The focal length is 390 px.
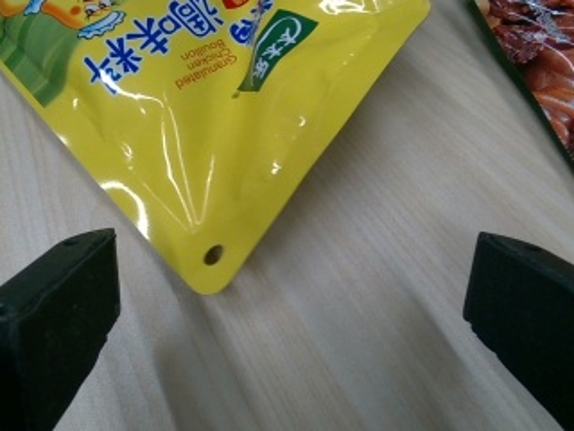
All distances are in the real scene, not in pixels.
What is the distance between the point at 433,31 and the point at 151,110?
118 mm

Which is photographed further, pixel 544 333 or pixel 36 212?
pixel 36 212

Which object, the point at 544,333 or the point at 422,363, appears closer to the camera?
the point at 544,333

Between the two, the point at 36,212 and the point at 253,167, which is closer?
the point at 253,167

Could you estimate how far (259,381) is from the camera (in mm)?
105

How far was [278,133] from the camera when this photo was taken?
0.10 metres

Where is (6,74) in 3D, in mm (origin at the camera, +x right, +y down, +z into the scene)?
(-114, -58, 148)

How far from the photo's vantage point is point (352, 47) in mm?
108

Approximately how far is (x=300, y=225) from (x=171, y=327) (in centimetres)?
5.0

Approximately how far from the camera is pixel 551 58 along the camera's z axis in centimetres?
14.7

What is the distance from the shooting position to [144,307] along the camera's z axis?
114mm

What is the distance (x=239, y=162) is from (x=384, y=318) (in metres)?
0.06

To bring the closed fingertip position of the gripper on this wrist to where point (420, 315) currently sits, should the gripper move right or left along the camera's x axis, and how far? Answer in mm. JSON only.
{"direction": "right", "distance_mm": 39}

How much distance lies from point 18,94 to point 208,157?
0.356 feet

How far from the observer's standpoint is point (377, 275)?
119 millimetres

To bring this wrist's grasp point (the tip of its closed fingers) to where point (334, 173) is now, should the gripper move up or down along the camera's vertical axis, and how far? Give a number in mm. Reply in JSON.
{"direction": "up", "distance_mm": 21}

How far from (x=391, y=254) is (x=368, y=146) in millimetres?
40

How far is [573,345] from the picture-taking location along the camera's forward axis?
0.07 metres

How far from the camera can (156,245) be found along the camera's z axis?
0.10 m

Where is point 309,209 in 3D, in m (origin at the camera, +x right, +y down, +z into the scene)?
(0.007, -0.002, 0.128)

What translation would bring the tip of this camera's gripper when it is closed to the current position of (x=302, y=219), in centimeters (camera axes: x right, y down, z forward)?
(0.6, -0.5, 1.4)

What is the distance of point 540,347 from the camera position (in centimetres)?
7.4

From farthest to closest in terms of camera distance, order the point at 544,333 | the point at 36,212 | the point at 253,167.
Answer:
the point at 36,212, the point at 253,167, the point at 544,333

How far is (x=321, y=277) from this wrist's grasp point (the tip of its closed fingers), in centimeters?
1.8

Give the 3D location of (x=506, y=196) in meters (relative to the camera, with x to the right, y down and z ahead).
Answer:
(0.070, -0.006, 0.130)

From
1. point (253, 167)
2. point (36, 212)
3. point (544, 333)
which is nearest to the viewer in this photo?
point (544, 333)
